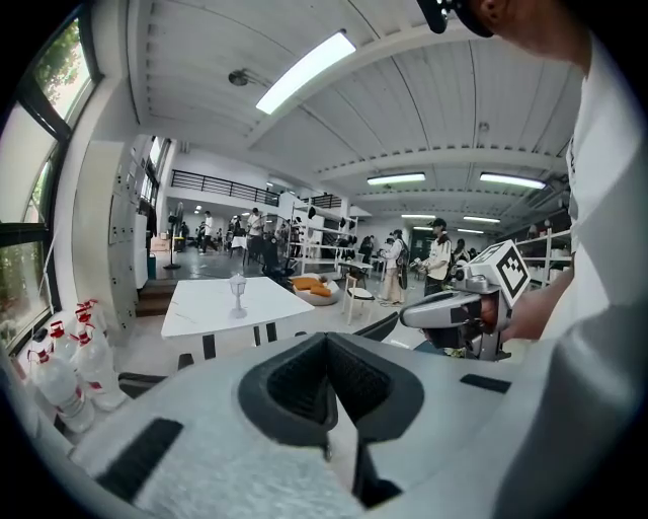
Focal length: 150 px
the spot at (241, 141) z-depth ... 87.3 inches
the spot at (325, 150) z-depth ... 103.4 inches
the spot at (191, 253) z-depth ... 149.0 inches
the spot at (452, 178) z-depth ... 101.4 inches
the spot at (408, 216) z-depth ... 168.3 inches
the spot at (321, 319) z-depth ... 83.7 inches
